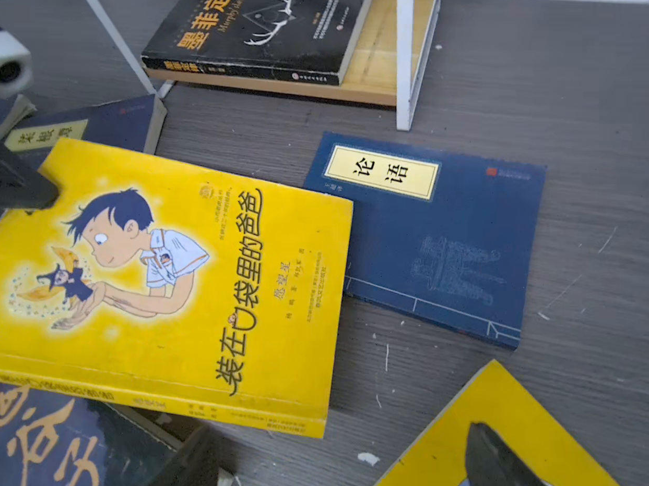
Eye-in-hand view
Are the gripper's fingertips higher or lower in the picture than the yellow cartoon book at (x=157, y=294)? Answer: The gripper's fingertips are lower in the picture.
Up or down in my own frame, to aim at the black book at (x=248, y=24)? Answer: Should be up.
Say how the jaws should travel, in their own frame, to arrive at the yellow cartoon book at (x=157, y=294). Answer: Move the gripper 4.2 in left, 1.3 in down and 4.4 in forward.
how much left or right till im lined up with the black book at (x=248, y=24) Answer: Close to 3.6 in left.
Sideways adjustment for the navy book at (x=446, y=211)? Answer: Best guess: 3.2 in right.
